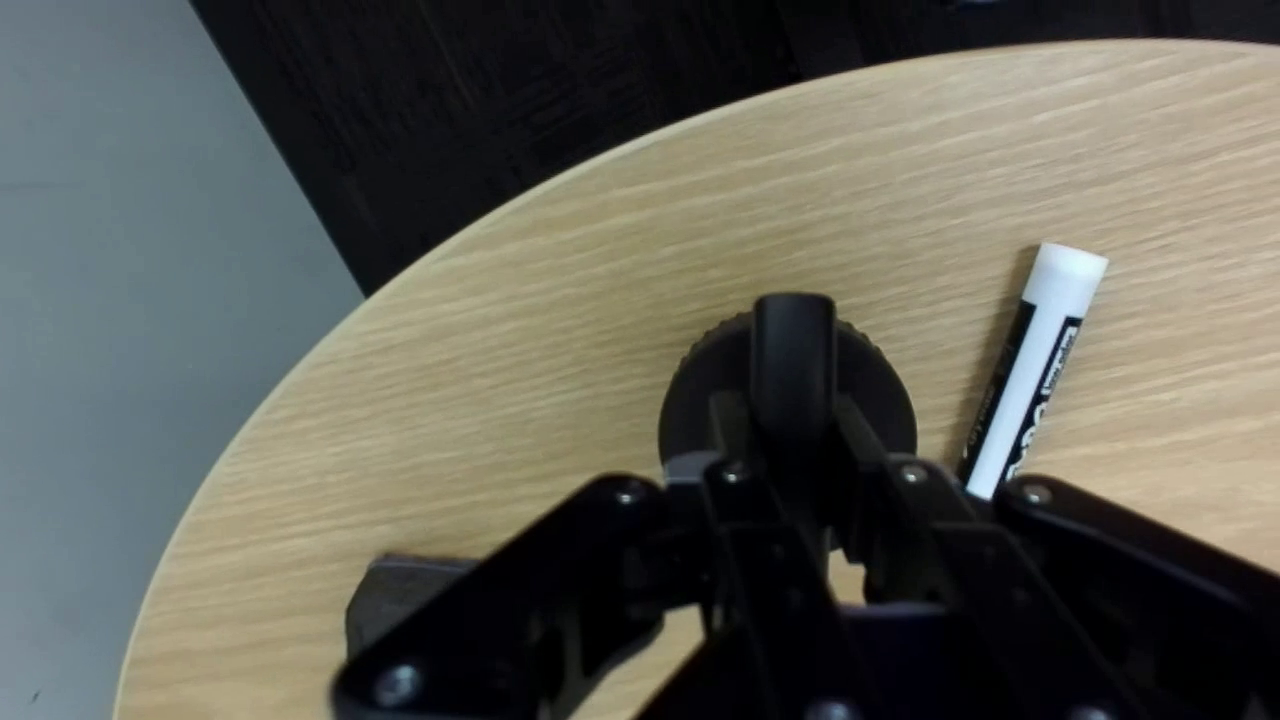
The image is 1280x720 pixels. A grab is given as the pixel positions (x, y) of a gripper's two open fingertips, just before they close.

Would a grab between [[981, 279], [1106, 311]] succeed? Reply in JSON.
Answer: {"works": true}

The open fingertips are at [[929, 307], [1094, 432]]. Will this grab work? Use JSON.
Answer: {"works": true}

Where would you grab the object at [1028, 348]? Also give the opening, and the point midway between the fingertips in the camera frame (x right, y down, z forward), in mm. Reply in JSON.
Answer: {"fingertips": [[957, 350], [1075, 380]], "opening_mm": 39, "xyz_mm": [117, 1, 233]}

